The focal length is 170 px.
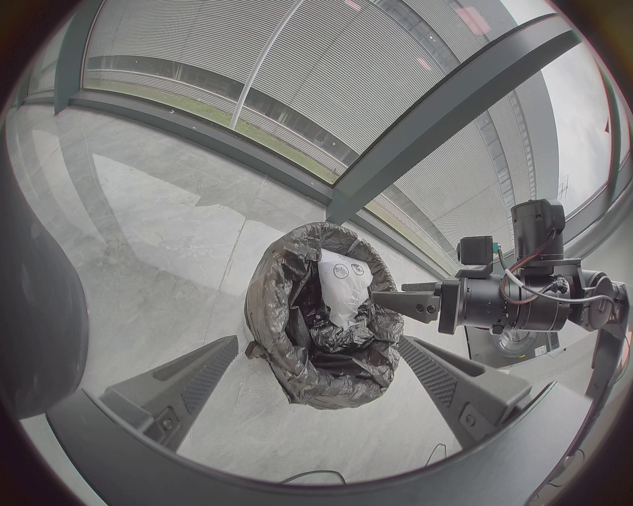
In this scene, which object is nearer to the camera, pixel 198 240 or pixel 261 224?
pixel 198 240

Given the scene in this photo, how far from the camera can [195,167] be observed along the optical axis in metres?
0.427

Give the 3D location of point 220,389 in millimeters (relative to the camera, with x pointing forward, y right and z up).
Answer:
(251, -189, -267)

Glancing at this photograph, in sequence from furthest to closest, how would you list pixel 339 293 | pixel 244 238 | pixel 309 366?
1. pixel 244 238
2. pixel 339 293
3. pixel 309 366

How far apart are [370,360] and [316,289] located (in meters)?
0.135

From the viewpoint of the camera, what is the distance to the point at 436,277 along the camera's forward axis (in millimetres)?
1132

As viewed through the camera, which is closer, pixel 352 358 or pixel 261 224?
pixel 352 358

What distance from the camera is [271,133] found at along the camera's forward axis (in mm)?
505

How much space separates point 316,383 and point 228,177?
57.6cm

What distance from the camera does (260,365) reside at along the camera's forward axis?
1.047ft

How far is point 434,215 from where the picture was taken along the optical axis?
0.753 meters

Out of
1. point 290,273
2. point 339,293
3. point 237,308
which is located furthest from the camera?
point 237,308

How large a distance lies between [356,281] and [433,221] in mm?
803

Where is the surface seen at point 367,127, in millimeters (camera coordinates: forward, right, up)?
(472, 167, 414)

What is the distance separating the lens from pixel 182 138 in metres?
0.426

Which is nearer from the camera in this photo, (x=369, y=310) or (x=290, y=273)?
(x=290, y=273)

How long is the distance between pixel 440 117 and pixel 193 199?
67.1 centimetres

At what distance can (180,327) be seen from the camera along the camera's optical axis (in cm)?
26.3

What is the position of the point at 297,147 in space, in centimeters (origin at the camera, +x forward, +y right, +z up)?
(55.1, -6.7, 37.9)

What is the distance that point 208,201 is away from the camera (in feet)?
1.361

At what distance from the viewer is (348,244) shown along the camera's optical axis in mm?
278

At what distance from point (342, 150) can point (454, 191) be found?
0.542m

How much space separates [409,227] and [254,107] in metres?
0.884
